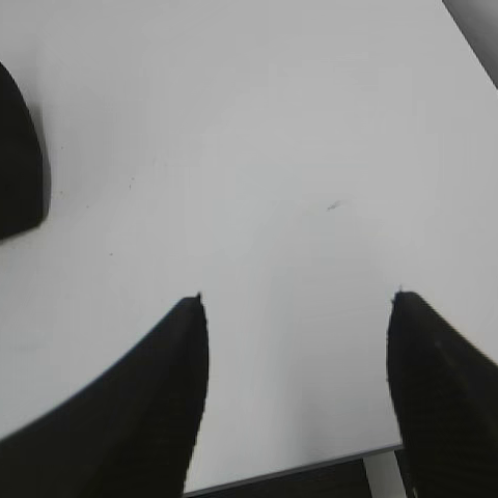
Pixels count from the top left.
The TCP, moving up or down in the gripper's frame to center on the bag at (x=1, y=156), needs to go 2.8 cm down.
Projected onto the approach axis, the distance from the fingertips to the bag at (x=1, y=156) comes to 25.4 cm.
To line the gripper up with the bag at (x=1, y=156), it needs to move 20.3 cm left.
